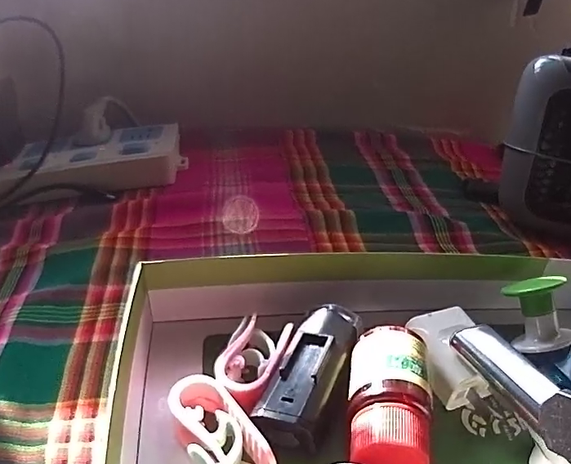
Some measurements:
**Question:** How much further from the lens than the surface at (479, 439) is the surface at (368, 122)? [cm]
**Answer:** 30.2

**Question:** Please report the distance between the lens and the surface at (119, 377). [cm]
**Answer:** 16.1

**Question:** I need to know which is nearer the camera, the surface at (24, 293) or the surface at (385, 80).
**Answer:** surface at (24, 293)

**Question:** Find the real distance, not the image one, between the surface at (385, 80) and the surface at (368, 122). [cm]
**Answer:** 4.5

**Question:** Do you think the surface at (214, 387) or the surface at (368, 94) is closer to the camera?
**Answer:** surface at (214, 387)

